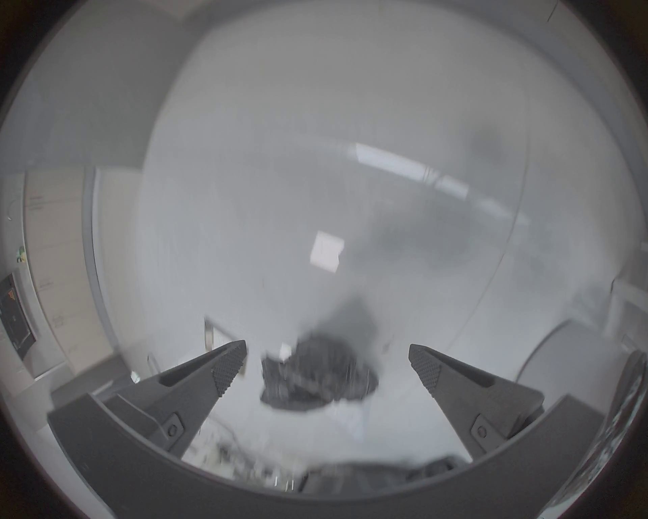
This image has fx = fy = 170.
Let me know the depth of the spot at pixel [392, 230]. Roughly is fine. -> 20cm
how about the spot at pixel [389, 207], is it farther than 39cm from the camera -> Nope
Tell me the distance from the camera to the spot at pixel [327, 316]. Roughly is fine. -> 25cm
